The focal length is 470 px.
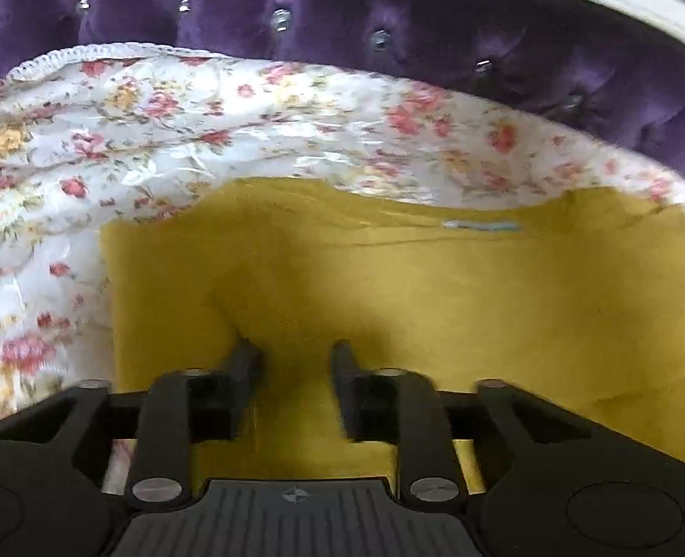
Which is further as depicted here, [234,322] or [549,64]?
[549,64]

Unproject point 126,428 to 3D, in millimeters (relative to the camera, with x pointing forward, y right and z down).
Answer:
(86, -43, 31)

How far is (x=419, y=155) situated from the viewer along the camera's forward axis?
318 mm

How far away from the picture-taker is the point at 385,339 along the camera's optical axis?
196 millimetres

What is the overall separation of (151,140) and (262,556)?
28.1 cm

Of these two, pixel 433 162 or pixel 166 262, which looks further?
pixel 433 162

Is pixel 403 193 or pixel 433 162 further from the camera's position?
pixel 433 162

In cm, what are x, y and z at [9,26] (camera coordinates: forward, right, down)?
(31.5, -31.1, -23.7)

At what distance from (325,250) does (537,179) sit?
0.220 meters

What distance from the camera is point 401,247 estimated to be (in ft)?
0.781

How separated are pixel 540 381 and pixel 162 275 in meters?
0.175

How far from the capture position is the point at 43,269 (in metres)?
0.187

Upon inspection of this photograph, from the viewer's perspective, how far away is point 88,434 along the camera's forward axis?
71 millimetres

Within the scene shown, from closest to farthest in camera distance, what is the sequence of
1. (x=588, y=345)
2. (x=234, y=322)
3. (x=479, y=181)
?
(x=234, y=322)
(x=588, y=345)
(x=479, y=181)

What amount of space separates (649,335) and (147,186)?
0.309 m

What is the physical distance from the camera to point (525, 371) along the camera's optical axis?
206 millimetres

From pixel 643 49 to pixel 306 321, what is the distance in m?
0.423

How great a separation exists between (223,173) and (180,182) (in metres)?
0.027

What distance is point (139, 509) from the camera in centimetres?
5.6

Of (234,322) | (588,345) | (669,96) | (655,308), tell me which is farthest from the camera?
(669,96)

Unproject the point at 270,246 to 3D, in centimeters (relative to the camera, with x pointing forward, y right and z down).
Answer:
(21.4, -3.3, -1.4)

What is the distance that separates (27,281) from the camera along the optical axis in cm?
18.0

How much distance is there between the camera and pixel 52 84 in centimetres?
28.9
